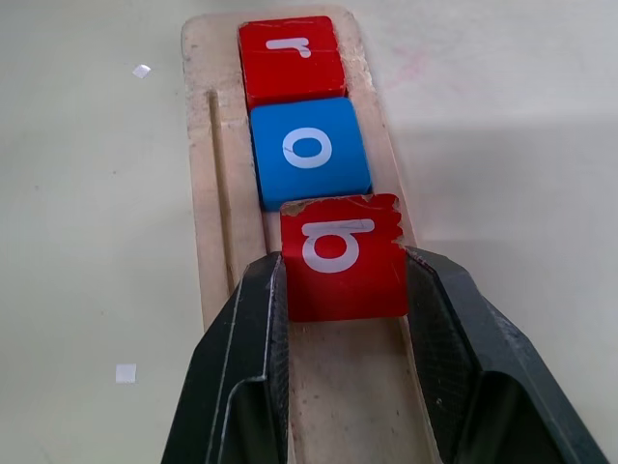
Please identify which of the spot at (277, 296) and the spot at (431, 81) is nearest the camera. spot at (277, 296)
Find out if the spot at (503, 81) is farther than 20 cm from the camera
Return a boolean. False
Quick one: depth of the spot at (158, 91), in cm? No need to be exact. Leave out the unit. 12
